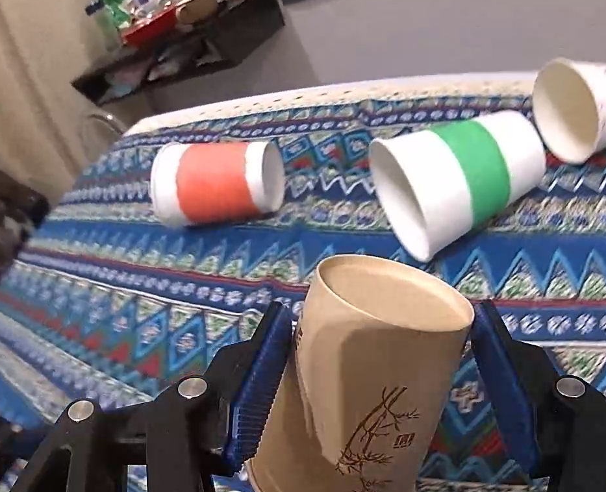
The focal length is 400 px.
1. I'd like the distance from the camera to the orange-banded cup. Give it in millimetres. It may not be in the frame, in which case answer "not visible".
288 millimeters
2. What's the depth of the green-banded cup in this frame? Give it in millimetres. It may not be in the frame, in which case answer "not visible".
190 millimeters
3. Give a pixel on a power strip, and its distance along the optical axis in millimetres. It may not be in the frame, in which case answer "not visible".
not visible
